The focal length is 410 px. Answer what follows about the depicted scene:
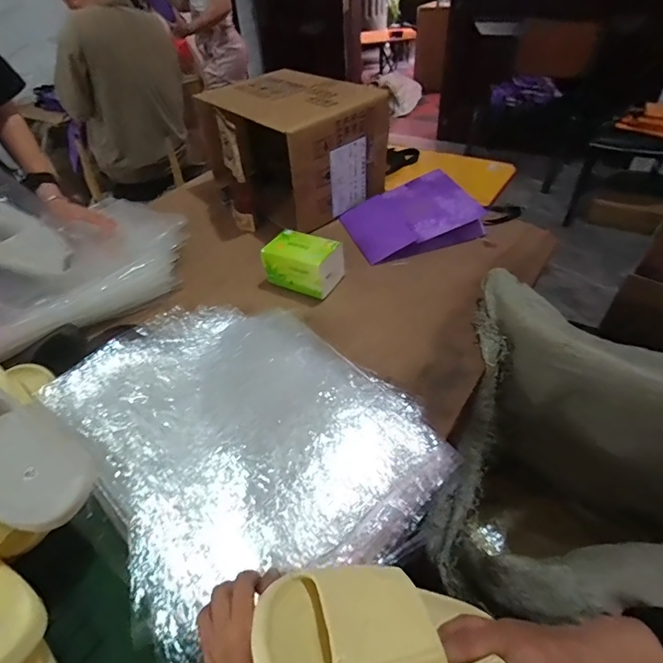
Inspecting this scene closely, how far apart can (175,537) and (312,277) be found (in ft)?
1.437

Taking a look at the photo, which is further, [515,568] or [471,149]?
[471,149]

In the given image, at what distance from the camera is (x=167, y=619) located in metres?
0.400

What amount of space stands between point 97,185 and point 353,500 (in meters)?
1.661

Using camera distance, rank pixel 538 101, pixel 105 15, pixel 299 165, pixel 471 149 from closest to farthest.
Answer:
pixel 299 165, pixel 105 15, pixel 538 101, pixel 471 149

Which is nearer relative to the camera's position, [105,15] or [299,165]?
[299,165]

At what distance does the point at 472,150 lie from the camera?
7.824 feet

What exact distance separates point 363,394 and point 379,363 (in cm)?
13.2

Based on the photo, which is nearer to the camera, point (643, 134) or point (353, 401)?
point (353, 401)

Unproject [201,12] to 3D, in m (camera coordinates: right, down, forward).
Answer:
(-0.590, -1.445, 1.745)

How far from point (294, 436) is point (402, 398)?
16.2cm

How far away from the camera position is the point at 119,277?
2.390 feet

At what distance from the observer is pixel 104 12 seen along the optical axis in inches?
48.92

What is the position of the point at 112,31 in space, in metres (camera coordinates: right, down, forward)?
(-0.729, -0.997, 1.273)

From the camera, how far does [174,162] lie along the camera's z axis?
1.417m

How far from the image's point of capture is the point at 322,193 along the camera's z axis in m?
0.870

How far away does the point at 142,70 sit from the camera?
138.6 centimetres

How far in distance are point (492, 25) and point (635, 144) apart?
1.140m

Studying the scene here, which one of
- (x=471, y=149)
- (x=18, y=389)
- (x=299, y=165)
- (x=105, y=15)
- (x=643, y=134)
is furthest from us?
(x=471, y=149)

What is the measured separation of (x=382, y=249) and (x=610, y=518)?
24.58 inches

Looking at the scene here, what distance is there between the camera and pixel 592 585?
1.551 ft

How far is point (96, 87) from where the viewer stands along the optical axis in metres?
1.332

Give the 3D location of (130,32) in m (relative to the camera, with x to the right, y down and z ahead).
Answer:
(-0.691, -1.028, 1.321)
